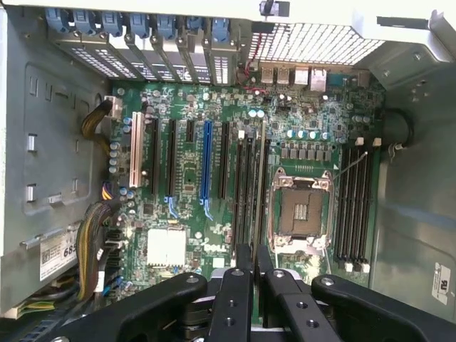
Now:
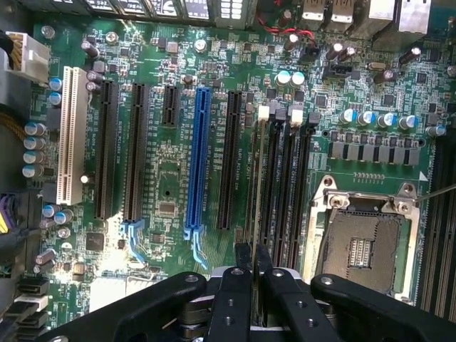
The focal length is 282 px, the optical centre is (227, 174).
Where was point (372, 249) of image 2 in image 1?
[307, 209]
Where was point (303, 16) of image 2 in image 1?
[262, 81]
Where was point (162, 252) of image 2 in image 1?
[187, 214]
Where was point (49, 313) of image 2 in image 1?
[123, 250]
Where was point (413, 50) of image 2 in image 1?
[323, 97]
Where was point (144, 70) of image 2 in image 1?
[175, 111]
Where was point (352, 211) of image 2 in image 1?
[294, 187]
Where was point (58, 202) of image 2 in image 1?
[130, 186]
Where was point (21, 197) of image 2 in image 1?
[111, 183]
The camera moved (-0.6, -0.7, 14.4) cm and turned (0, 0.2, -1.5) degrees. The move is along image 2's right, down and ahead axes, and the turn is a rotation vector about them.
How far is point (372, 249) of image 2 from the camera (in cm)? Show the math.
In image 1: (307, 209)
Lens distortion: small
Corrected for the turn = (307, 209) rotated by (0, -0.2, 1.5) degrees = (305, 211)
Shift in x = 305 - 372 = -67 px
Pixels from centre = 305 - 227 = 78 px
Depth = (focal length * move right - pixels from centre * move ahead) / shift = (282 * (-0.6) - 78 * 14.4) / (-67) = (-169.2 - 1123.2) / (-67) = -1292.4 / (-67) = 19.3 cm
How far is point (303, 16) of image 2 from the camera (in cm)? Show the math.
In image 1: (262, 81)
Lens distortion: small
Corrected for the turn = (262, 81) rotated by (0, -0.2, 1.5) degrees = (263, 82)
Shift in y = 82 - 16 = 66 px
Pixels from centre = 82 - 174 = -92 px
Depth = (focal length * move down - pixels from centre * move ahead) / shift = (282 * (-0.7) - (-92) * 14.4) / 66 = (-197.4 - (-1324.8)) / 66 = 1127.4 / 66 = 17.1 cm
